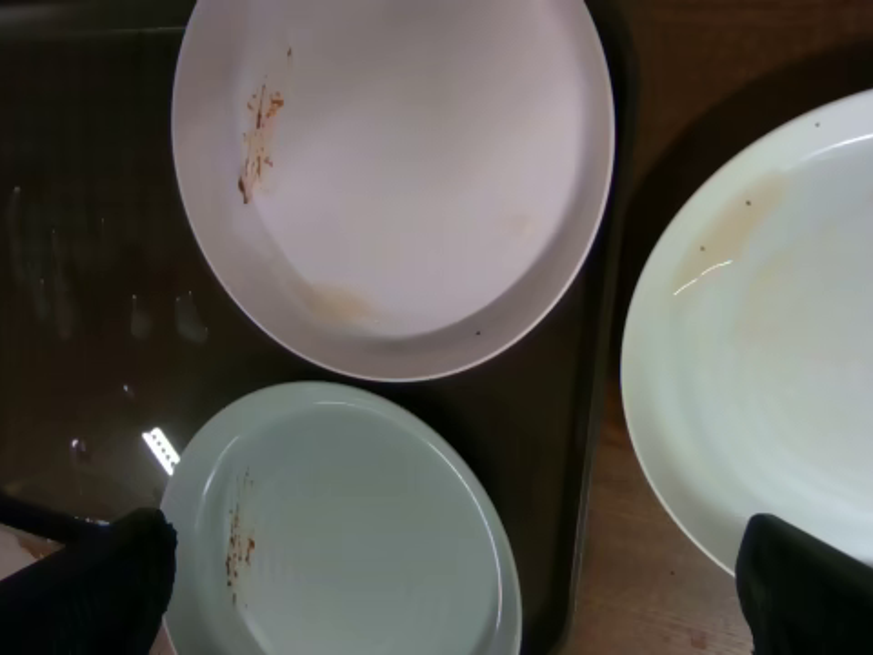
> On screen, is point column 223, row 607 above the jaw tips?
no
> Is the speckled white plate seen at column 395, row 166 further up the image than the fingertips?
yes
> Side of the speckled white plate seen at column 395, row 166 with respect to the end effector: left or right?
left
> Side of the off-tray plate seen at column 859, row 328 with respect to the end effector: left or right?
right
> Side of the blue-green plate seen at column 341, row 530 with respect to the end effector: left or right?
left
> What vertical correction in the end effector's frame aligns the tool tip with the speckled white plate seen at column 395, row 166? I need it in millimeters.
28 mm up
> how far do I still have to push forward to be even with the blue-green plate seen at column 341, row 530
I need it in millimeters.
about 153 mm
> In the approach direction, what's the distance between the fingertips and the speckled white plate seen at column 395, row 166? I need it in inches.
about 7.4 in
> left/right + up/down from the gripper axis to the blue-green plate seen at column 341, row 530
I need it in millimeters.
57 mm left / 144 mm down
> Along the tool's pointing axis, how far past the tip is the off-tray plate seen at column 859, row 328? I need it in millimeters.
about 117 mm
